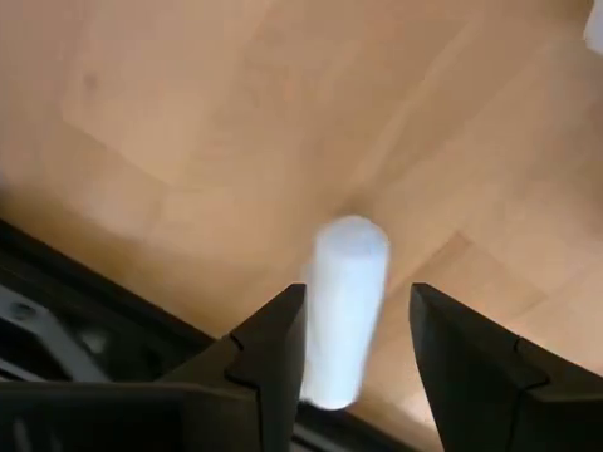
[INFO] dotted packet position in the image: not in the image
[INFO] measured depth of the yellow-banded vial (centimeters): no yellow-banded vial visible
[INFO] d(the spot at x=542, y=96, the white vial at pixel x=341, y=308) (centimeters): 8.8
